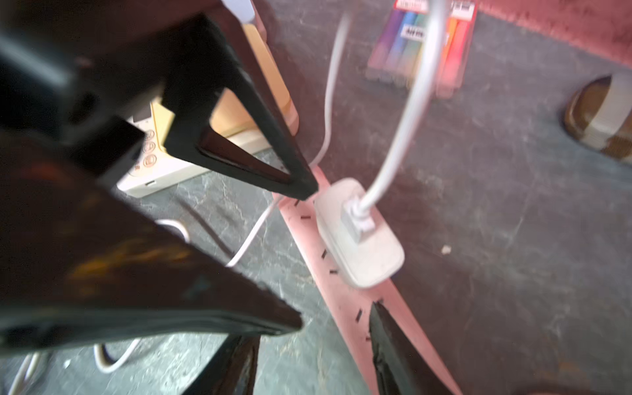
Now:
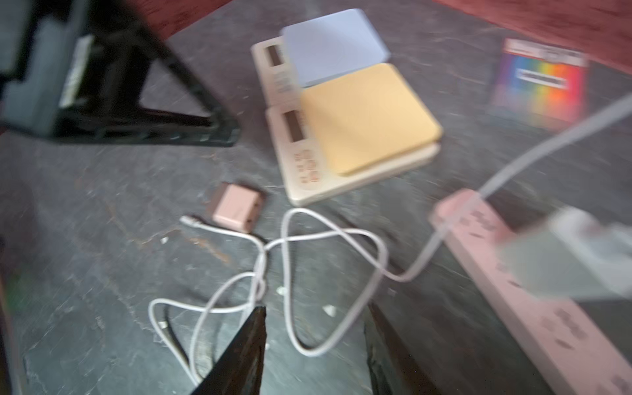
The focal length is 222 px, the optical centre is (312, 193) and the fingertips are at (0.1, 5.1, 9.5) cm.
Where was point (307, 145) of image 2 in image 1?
[149, 125]
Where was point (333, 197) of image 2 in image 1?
[180, 183]
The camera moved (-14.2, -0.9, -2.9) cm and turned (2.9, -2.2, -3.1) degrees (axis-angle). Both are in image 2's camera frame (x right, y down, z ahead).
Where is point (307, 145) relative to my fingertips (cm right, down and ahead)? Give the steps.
Match in image 1: (149, 125)
Lens distortion: small
Corrected for the turn = (149, 125) rotated by (-2.9, 2.2, 3.1) degrees = (167, 131)
Parallax in x = 167 - 307 = -140 px
Pixels from centre = 167 - 312 = -145 px
Depth = (focal length · move right - pixels from centre · move ahead) / parallax = (222 · (-14.2) - (-145) · (-2.9)) / (-140) = (-3152.4 - 420.5) / (-140) = -3572.9 / (-140) = 25.5 cm
Right of the camera ≈ -0.6 cm
Down from the camera ≈ -5.1 cm
From the fingertips = (right, down, depth) - fingertips = (-0.6, -5.1, 25.5) - (0.1, 5.1, 9.5) = (-0.7, -10.2, 16.0) cm
Is that point where the fingertips would close? no
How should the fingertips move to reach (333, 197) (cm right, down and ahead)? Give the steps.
Match in image 1: (180, 183)
Lens distortion: small
Corrected for the turn = (180, 183) rotated by (-2.9, 2.2, 3.1) degrees = (192, 188)
Parallax in x = 192 - 333 = -141 px
Pixels from centre = 192 - 312 = -120 px
Depth = (focal length · move right - pixels from centre · move ahead) / parallax = (222 · (-14.2) - (-120) · (-2.9)) / (-141) = (-3152.4 - 348) / (-141) = -3500.4 / (-141) = 24.8 cm
Right of the camera = (x - centre x) · depth / focal length = (333 - 312) · 24.8 / 222 = 2.3 cm
Down from the camera = (y - centre y) · depth / focal length = (197 - 193) · 24.8 / 222 = 0.4 cm
From the fingertips = (right, down, depth) - fingertips = (2.3, 0.4, 24.8) - (0.1, 5.1, 9.5) = (2.2, -4.7, 15.3) cm
Is that point where the fingertips would close? no
